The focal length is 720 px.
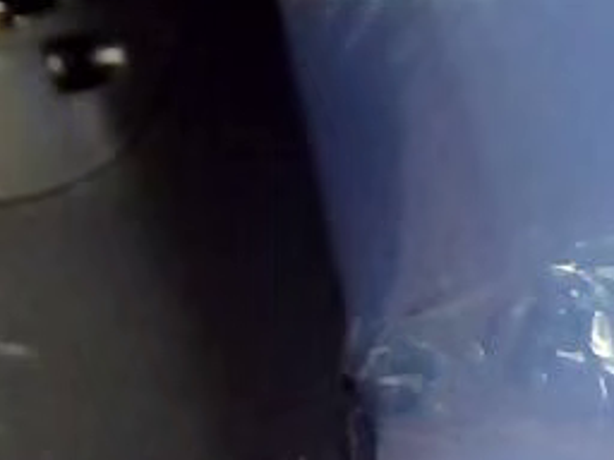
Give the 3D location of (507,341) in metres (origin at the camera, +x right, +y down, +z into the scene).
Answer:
(0.024, 0.013, 0.086)

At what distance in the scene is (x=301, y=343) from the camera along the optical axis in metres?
0.07

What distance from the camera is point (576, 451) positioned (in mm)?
98

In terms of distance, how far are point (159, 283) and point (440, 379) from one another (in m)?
0.05

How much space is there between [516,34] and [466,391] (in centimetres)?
5.0

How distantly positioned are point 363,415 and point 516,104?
0.05 meters

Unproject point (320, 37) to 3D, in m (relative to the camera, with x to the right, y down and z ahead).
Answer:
(0.001, -0.018, 0.065)

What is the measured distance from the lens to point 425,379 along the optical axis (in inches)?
3.71

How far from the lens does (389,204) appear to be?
0.08 meters

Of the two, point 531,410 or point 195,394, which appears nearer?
point 195,394

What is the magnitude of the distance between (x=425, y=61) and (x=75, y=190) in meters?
0.03

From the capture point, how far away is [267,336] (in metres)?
0.07

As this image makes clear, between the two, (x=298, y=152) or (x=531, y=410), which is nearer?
(x=298, y=152)

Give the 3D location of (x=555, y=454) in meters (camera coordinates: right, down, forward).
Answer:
(0.033, 0.029, 0.099)

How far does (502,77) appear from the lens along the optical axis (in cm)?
6.4

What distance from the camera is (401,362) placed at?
9.3 cm

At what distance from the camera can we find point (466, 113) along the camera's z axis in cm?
6.7

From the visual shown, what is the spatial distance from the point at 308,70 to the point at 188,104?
0.02 metres

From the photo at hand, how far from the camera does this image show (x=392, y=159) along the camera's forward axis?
72mm
